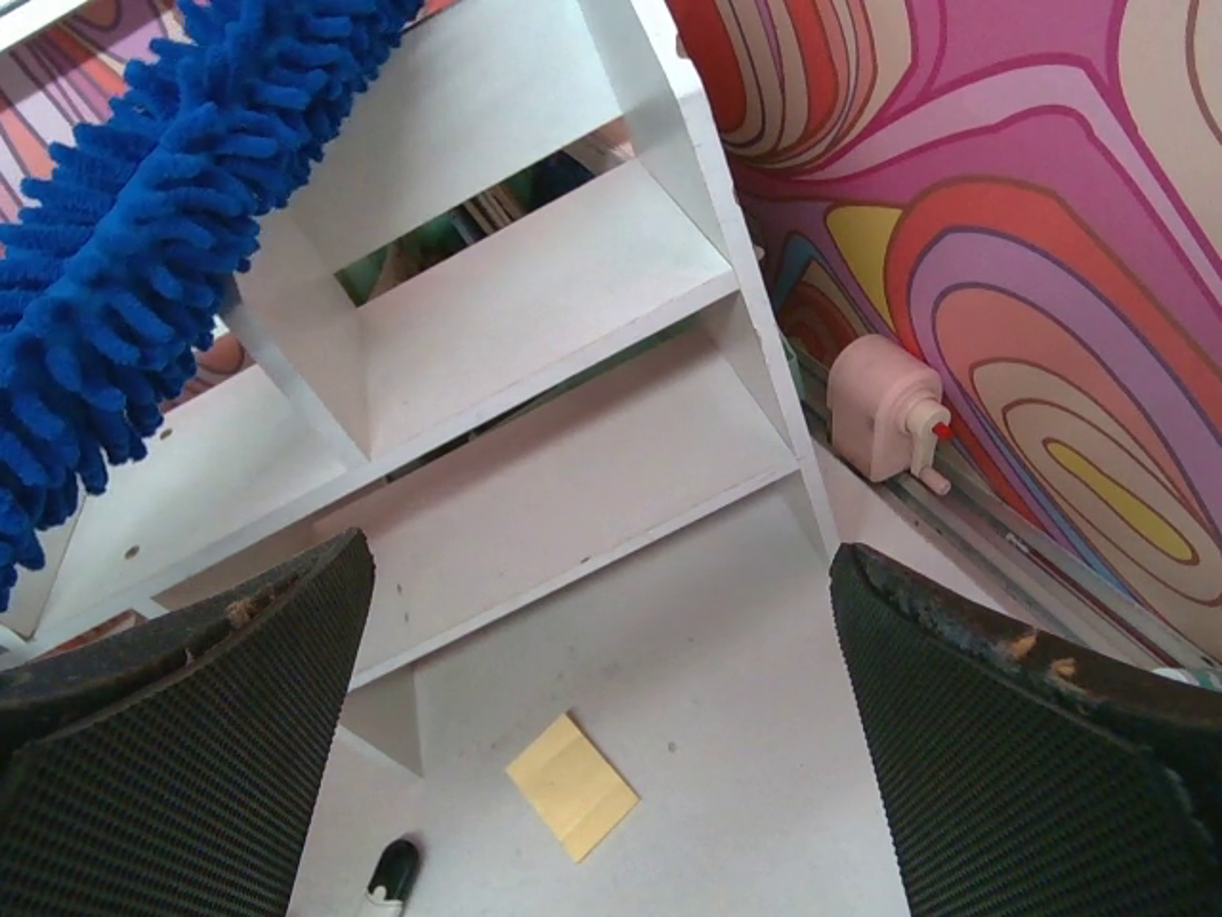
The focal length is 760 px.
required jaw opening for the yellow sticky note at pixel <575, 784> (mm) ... 52
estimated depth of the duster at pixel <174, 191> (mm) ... 227
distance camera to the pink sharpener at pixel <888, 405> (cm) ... 48.9
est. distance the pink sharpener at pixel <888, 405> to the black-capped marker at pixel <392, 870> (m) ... 0.426
